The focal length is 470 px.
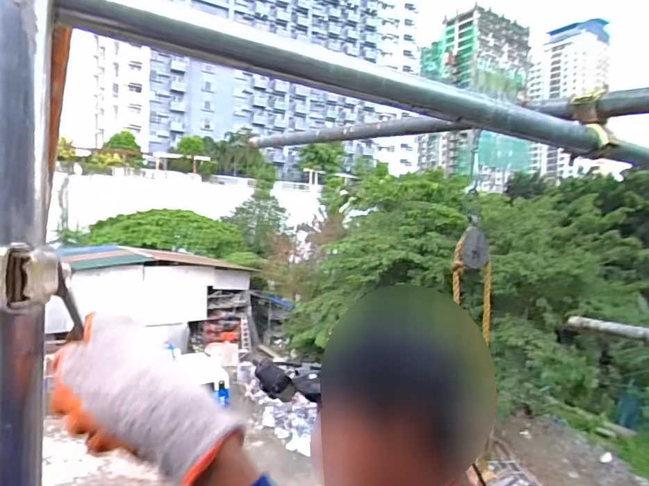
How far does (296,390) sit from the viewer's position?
65.8cm

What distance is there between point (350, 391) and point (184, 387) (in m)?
0.387

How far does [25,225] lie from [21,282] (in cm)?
4.4

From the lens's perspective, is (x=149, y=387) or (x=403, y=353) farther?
(x=403, y=353)

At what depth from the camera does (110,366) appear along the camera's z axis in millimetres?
291

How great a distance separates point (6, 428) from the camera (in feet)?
1.137

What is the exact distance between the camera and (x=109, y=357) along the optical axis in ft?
0.974

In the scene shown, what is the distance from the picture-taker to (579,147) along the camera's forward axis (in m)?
0.858

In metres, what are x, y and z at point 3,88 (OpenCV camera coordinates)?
(-0.226, -0.109, 0.332)

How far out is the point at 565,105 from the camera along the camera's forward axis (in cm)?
88.3

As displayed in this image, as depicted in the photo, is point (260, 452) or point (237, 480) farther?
point (260, 452)

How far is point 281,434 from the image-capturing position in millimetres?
648

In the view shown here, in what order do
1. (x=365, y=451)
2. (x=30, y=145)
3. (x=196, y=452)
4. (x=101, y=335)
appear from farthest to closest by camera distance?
1. (x=365, y=451)
2. (x=30, y=145)
3. (x=101, y=335)
4. (x=196, y=452)

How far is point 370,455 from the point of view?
616 millimetres

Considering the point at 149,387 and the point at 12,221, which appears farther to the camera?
the point at 12,221

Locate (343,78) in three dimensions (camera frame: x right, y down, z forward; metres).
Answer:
(0.023, -0.201, 0.576)

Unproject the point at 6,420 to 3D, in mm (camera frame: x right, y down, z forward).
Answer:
(-234, 131, 347)

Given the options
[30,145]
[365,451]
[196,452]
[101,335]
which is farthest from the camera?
[365,451]

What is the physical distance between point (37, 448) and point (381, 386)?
0.401 metres

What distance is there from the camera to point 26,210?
345mm

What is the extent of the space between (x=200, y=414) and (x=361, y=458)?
0.403 m

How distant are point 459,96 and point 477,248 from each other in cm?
50.7

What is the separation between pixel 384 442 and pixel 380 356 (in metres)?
0.110
